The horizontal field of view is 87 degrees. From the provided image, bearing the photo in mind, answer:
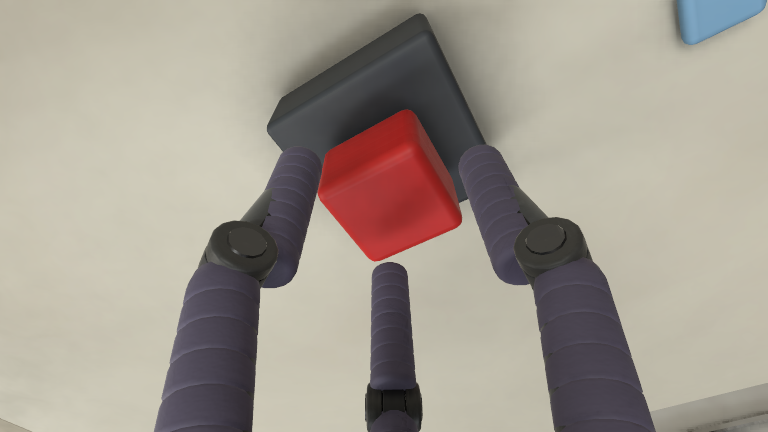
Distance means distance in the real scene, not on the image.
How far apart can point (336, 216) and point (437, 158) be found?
0.05 meters

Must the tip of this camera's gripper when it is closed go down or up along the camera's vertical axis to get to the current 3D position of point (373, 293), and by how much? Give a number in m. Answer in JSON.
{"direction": "down", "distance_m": 0.025}

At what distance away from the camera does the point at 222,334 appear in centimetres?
6.7

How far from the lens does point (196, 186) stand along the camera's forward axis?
261 millimetres

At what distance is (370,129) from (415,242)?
0.05 metres

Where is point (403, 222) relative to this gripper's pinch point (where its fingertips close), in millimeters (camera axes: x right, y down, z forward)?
(6, 0, 43)

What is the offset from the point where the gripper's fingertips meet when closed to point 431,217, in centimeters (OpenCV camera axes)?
(1.8, -0.2, 4.1)

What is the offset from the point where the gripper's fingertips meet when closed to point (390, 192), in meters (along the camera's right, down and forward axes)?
(0.000, -0.012, 0.033)

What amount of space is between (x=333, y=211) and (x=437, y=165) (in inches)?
1.88

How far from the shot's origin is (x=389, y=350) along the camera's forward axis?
124 mm

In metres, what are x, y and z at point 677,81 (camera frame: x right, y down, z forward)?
(0.161, -0.074, 0.223)

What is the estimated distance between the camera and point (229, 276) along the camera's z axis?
0.08 meters

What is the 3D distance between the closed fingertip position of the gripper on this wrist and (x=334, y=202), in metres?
0.04

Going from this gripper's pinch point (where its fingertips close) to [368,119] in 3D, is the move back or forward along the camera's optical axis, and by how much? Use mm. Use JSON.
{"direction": "forward", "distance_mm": 62}

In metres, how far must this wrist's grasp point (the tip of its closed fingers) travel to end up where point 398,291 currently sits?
0.03

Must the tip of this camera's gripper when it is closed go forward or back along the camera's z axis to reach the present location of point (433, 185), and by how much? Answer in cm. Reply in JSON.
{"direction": "forward", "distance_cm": 3.2}

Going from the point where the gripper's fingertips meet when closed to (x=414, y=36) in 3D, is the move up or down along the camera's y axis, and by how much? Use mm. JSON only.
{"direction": "up", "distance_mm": 79}

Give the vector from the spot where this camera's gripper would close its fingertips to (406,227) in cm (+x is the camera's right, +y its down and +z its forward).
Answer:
(0.7, 0.2, 4.5)

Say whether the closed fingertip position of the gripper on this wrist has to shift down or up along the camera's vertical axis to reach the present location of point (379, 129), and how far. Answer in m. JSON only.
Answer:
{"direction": "up", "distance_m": 0.040}

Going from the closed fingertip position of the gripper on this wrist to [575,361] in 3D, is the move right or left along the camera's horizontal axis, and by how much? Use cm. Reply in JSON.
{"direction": "right", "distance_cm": 2.8}
